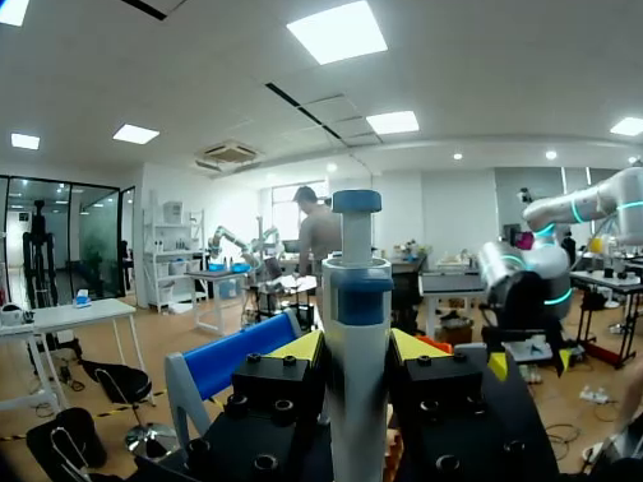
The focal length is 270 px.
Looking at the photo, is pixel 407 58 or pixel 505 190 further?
pixel 505 190

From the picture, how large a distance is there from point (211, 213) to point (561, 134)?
6.574 meters

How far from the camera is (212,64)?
1.823 metres

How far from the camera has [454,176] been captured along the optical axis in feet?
15.997

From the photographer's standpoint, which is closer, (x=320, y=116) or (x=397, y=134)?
(x=320, y=116)

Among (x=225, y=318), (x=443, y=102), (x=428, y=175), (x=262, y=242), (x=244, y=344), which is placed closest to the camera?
(x=244, y=344)

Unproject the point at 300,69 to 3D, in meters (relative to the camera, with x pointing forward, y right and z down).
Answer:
(2.045, -0.229, -1.503)

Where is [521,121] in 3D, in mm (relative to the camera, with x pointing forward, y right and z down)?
(2630, 2618, -1603)

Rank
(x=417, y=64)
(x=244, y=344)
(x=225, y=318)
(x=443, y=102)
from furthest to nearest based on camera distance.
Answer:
(x=225, y=318)
(x=443, y=102)
(x=417, y=64)
(x=244, y=344)

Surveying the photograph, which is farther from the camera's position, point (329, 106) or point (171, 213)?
point (171, 213)

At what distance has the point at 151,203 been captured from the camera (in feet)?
13.539

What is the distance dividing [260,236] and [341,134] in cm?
180.4

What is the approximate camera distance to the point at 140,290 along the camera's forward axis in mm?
4024

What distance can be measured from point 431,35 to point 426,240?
417.1 centimetres

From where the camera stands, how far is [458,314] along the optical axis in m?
2.797

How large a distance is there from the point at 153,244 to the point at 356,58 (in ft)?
13.150

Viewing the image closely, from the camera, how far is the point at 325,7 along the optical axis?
1.274 metres

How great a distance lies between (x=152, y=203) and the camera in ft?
13.599

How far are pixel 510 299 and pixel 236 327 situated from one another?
3.565 metres

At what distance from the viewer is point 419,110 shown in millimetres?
2791

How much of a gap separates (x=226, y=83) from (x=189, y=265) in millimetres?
3457

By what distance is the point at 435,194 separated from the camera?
504.3cm

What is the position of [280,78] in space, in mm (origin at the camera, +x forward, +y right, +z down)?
(2184, -430, -1502)
